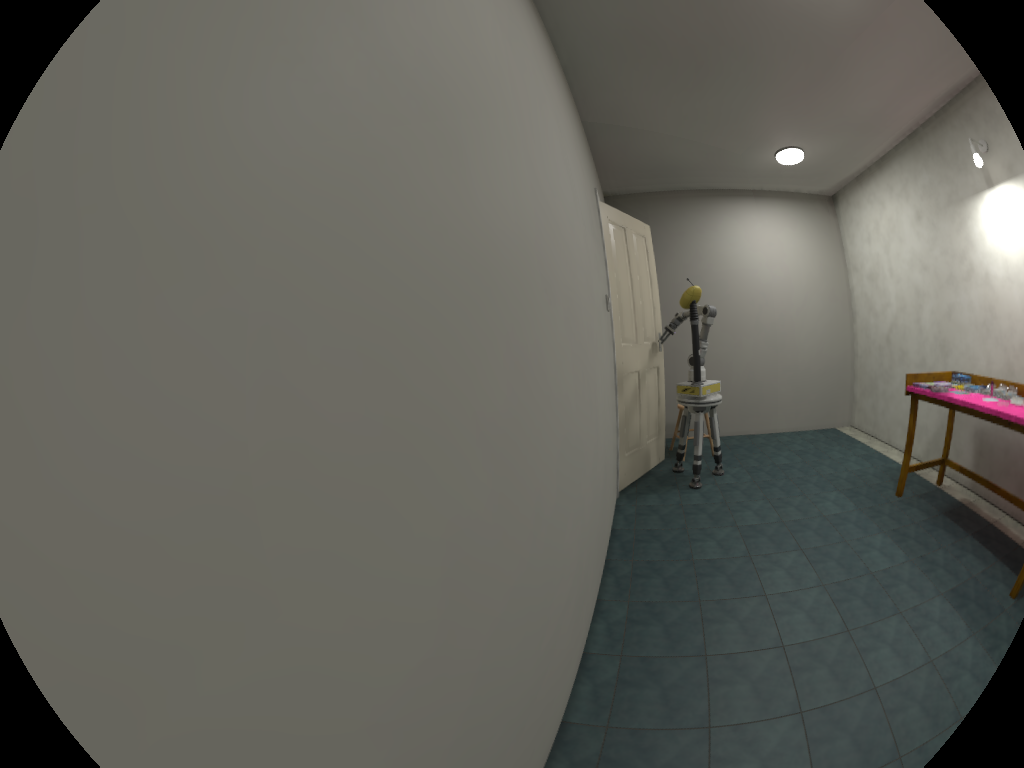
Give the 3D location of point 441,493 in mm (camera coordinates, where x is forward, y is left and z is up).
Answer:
(224, 49, -76)

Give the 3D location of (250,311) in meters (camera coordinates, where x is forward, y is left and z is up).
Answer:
(0.101, 0.100, 0.028)

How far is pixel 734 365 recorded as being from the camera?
9.551 ft

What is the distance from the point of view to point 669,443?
3077 mm

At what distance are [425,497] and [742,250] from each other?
147.78 inches

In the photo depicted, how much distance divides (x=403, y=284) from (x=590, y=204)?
1.570m

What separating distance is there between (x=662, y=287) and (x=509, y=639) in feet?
11.126

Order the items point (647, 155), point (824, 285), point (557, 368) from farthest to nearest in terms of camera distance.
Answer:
point (824, 285) → point (647, 155) → point (557, 368)

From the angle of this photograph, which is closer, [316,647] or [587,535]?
[316,647]

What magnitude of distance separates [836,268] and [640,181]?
7.853ft

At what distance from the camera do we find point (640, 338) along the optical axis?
2304mm

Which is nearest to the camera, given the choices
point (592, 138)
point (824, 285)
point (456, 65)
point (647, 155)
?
point (456, 65)

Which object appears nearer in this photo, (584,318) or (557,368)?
(557,368)

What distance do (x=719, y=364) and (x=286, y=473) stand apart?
3598 mm

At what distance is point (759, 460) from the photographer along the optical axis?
2.248m

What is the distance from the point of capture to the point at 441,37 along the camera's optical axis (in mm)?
211

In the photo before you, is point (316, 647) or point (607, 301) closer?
point (316, 647)

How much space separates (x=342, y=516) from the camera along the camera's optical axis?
0.140 meters

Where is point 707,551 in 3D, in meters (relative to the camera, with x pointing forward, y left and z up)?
(1.336, -0.962, -0.824)

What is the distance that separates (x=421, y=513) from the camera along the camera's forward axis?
20.0cm

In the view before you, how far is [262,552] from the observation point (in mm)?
96

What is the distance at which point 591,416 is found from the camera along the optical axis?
3.100 ft

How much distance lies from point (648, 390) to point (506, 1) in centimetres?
243.4
